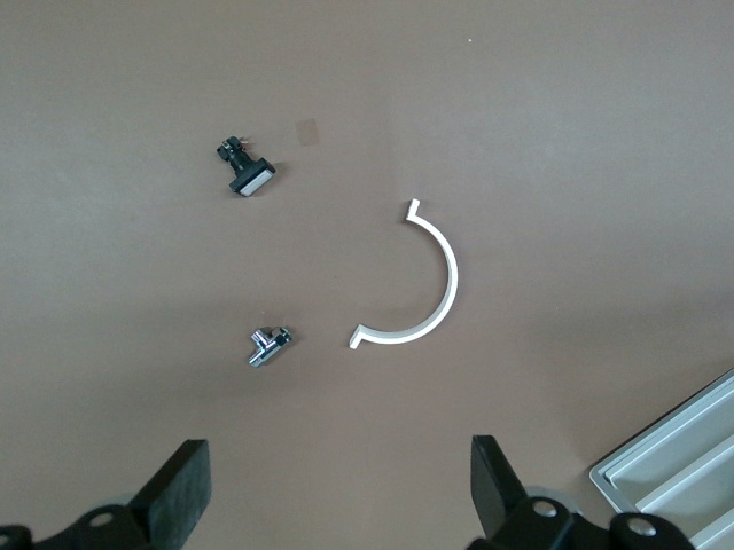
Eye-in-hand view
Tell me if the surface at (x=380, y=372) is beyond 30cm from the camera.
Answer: yes
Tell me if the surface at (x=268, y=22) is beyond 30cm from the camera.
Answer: yes
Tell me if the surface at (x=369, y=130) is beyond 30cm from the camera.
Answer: yes
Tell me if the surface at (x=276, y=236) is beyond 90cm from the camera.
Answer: no
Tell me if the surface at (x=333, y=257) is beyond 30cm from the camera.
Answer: yes
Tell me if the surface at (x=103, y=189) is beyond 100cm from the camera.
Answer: no
